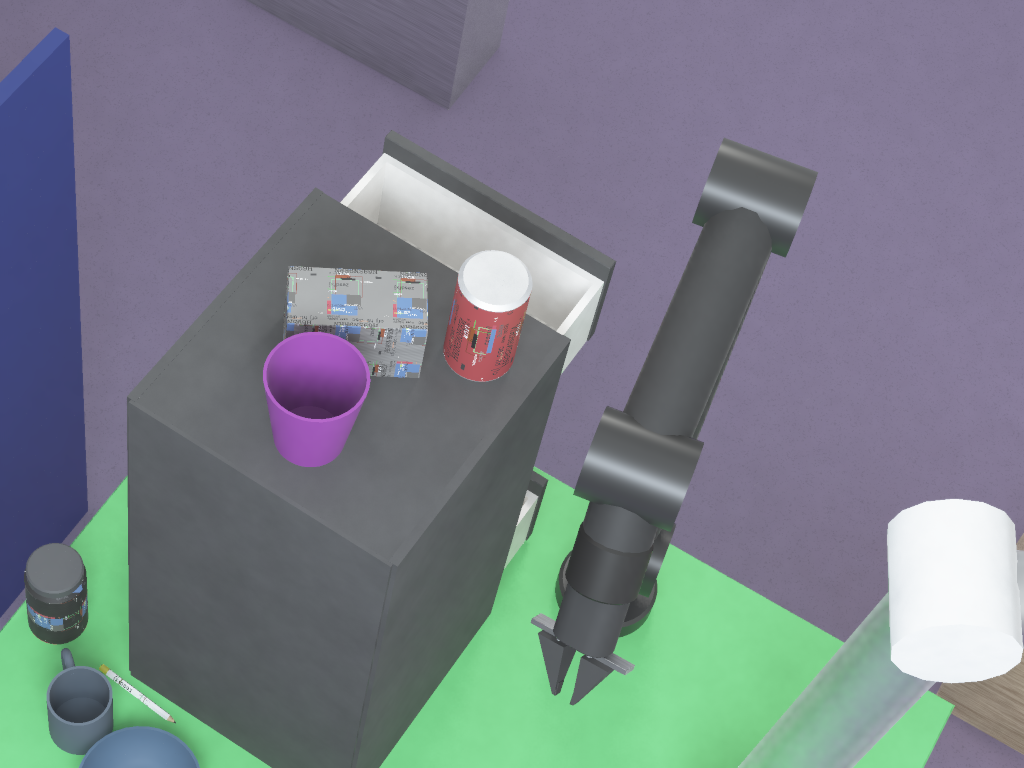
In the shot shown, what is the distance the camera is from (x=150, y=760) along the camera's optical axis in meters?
2.393

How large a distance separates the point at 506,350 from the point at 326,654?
358 mm

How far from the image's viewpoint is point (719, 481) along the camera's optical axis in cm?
364.7

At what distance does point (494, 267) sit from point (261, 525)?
1.032 feet

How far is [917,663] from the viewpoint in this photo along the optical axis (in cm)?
183.4

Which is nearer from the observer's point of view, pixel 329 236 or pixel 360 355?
pixel 360 355

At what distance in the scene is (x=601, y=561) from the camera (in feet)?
6.702

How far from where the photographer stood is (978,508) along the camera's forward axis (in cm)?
183.2

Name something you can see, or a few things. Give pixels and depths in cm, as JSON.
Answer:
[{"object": "mug", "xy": [79, 706], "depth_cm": 242.0}, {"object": "jar", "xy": [56, 593], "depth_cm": 235.7}]

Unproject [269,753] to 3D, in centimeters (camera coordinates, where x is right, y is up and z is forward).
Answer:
(-26.0, -39.6, 239.1)

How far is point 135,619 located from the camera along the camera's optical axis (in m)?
2.330

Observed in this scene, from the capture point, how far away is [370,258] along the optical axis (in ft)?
6.886

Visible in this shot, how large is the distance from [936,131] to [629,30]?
59.8cm

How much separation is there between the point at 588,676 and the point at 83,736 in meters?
0.590

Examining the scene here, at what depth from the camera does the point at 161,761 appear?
7.846ft

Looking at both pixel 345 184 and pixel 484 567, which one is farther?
pixel 345 184

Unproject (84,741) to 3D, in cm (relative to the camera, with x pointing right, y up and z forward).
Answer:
(-45.3, -37.9, 236.6)

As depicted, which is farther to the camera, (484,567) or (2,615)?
(2,615)
